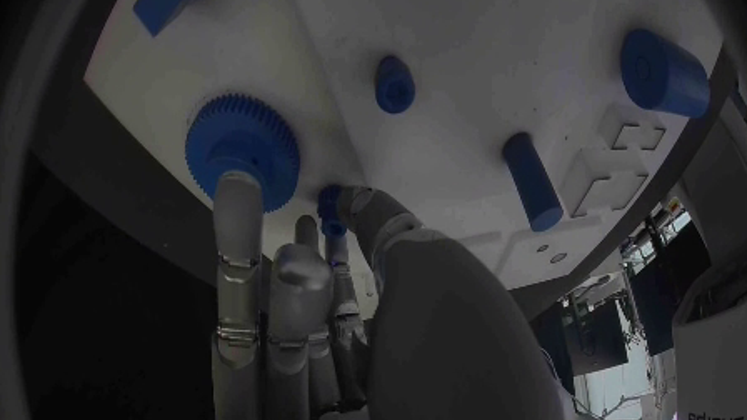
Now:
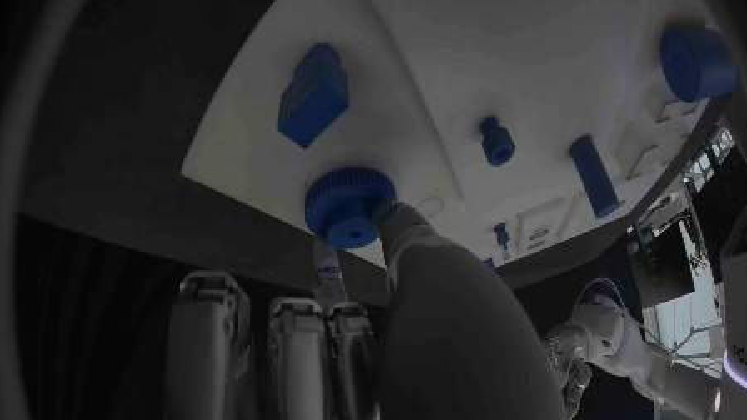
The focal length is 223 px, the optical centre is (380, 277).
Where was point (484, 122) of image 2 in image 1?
[382, 61]
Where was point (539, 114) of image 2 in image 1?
[461, 72]
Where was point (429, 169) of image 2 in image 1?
[326, 138]
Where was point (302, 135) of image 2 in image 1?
[152, 18]
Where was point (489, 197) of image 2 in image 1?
[400, 193]
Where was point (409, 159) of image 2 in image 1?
[300, 115]
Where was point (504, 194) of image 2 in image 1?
[420, 194]
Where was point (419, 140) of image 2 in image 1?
[311, 90]
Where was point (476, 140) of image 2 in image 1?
[373, 89]
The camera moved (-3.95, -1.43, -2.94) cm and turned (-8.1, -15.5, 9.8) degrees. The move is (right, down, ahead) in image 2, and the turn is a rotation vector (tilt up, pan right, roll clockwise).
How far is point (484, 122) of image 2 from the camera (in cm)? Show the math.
Match in image 1: (382, 61)
Lens distortion: too large to triangulate
Depth by eye ≈ 8.2 cm
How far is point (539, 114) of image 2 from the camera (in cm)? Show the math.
Match in image 1: (461, 72)
Lens distortion: too large to triangulate
Depth by eye ≈ 7.8 cm
